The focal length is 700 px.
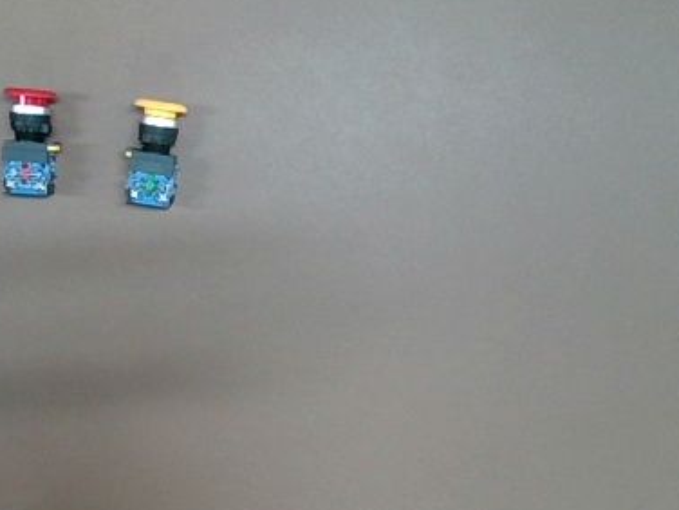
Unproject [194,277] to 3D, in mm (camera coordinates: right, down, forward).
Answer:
(-117, 18, 550)

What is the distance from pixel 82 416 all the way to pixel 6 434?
66 millimetres

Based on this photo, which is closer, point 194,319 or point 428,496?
point 194,319

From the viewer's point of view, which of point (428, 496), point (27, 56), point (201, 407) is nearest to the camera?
point (27, 56)

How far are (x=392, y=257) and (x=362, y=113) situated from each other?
116 mm

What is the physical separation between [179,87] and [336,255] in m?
0.178

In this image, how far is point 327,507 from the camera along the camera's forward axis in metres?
0.592

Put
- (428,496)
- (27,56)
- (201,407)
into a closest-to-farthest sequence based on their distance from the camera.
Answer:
1. (27,56)
2. (201,407)
3. (428,496)

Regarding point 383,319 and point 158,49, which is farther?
point 383,319

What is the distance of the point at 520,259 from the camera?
58.9 cm

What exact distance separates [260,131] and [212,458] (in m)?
0.271

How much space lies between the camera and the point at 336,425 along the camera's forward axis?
1.914ft

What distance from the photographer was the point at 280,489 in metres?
0.584

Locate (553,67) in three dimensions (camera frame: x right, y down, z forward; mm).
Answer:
(161, -142, 572)

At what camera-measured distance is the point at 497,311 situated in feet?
1.941

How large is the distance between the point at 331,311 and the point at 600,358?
23.1cm

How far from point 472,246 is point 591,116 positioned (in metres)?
0.135

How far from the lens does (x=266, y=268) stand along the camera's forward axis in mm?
558

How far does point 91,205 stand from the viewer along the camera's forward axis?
1.742 ft

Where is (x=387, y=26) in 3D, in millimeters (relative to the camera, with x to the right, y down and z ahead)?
(34, -171, 549)

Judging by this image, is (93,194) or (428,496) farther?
(428,496)

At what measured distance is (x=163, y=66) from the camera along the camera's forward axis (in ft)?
1.729

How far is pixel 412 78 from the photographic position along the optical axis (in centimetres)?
55.7
